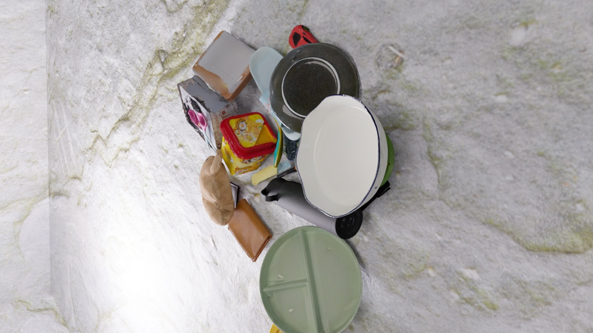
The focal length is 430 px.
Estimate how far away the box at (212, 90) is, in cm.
104.0
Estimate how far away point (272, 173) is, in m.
0.974
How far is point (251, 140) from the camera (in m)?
0.934
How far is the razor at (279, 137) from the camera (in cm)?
93.2
